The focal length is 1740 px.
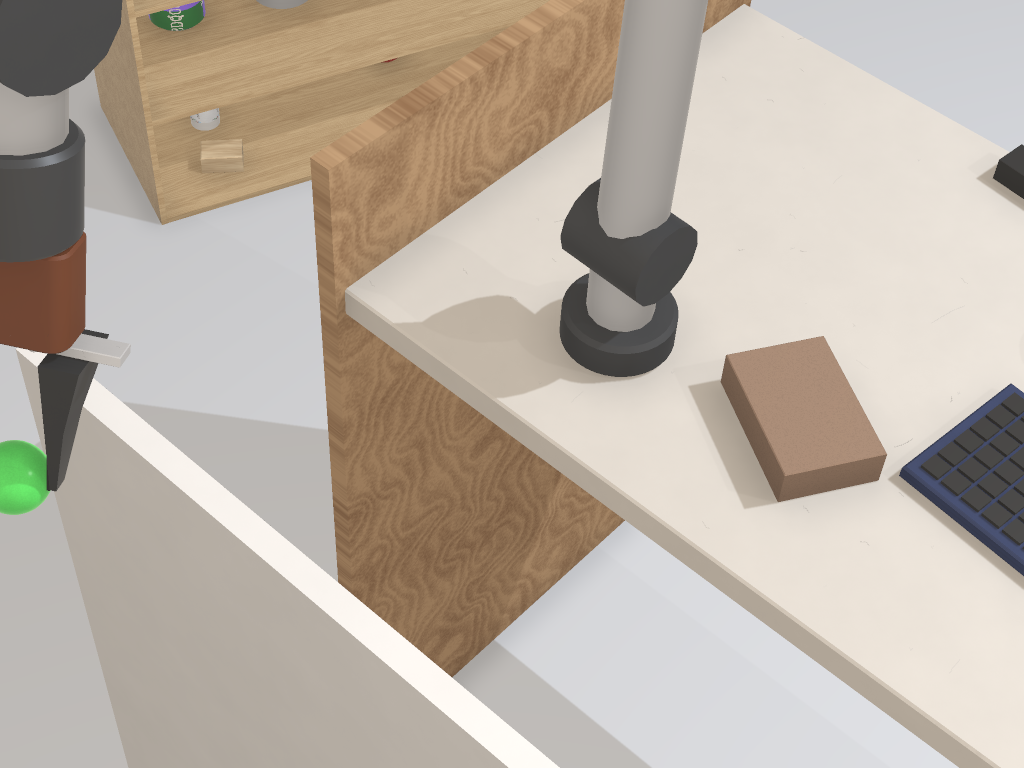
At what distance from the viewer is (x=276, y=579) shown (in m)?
1.07

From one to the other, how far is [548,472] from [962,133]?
2.027 feet

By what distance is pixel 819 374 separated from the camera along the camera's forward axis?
4.319ft

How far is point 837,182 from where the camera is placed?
1.50 metres

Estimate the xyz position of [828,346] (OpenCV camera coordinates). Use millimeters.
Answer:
(244, -29, 1335)

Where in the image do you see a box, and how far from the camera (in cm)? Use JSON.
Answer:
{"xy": [802, 418], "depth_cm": 128.8}

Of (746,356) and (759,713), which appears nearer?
(746,356)

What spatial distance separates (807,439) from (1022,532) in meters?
0.17

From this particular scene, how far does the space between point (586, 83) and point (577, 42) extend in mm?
58

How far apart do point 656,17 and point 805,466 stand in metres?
0.35

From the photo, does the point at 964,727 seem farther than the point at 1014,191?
No

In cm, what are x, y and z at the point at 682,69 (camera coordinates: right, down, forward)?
(11.3, -20.8, 114.9)

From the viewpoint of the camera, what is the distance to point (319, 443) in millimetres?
2278

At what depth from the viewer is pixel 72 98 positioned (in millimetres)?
2700

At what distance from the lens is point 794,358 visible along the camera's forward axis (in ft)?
4.35

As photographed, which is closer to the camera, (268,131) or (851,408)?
(851,408)

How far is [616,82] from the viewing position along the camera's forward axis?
1180 millimetres

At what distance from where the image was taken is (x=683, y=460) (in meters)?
1.30
